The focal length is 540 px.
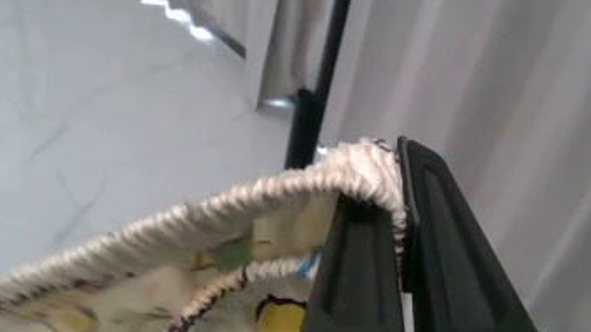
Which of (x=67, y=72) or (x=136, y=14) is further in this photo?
(x=136, y=14)

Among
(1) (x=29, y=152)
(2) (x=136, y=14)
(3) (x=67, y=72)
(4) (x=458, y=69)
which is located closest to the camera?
(4) (x=458, y=69)

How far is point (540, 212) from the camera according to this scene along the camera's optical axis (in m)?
1.335

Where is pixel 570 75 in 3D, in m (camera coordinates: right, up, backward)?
(0.623, 0.206, -1.176)

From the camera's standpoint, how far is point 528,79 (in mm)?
1261

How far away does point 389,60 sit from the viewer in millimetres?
1615

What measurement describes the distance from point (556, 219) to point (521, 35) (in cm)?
46.3

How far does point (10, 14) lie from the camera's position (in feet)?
7.633

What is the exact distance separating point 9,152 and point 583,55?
5.177ft

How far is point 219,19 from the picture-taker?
2.286 m

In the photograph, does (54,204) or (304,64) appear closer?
(54,204)

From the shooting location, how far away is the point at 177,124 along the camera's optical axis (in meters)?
1.922

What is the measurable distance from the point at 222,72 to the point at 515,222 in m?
1.315

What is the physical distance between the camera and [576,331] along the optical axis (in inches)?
52.49

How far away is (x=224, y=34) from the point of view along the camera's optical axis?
2335mm

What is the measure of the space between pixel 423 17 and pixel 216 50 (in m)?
1.139

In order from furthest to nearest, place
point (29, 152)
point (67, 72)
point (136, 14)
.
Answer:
point (136, 14) > point (67, 72) > point (29, 152)

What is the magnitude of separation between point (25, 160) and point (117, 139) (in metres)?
0.271

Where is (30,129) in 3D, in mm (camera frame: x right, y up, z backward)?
(-821, 115, -1774)

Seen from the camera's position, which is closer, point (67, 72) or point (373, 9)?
point (373, 9)

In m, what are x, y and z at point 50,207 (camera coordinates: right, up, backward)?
(-0.658, -0.113, -1.532)

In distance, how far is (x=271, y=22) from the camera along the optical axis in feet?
6.211

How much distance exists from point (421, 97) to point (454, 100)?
0.382 ft
